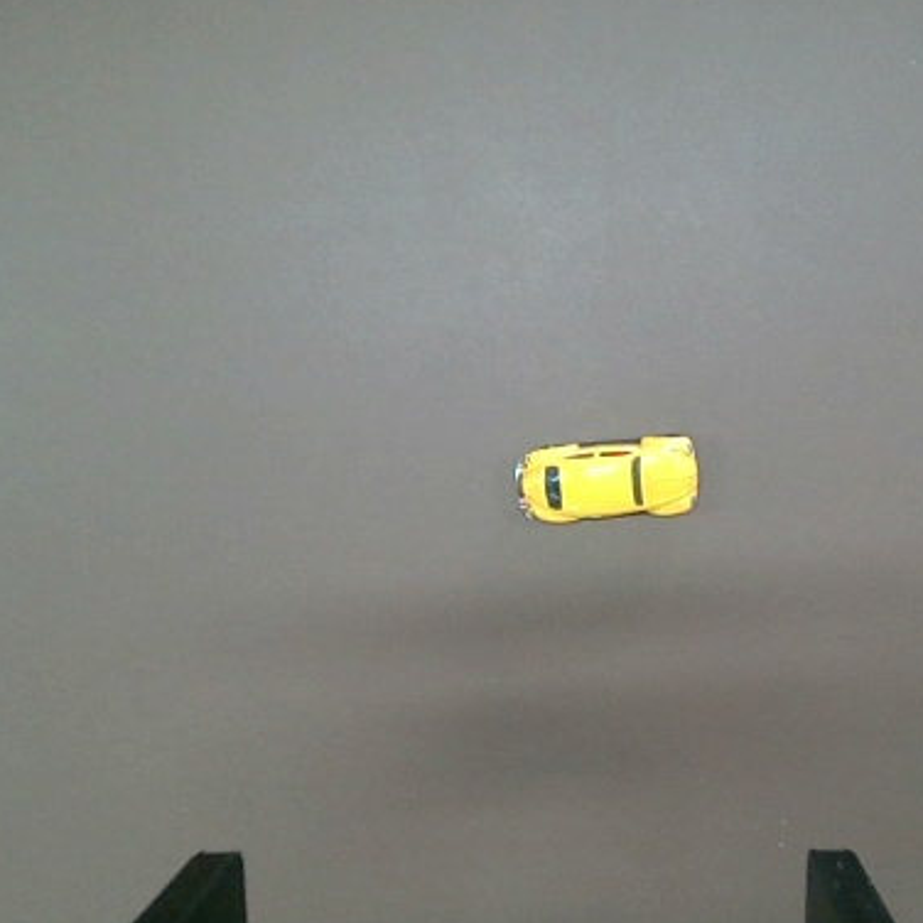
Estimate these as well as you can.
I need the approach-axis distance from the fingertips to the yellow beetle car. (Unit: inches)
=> 15.8 in
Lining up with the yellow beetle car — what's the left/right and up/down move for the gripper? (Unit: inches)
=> Right by 0.8 in; up by 1.7 in
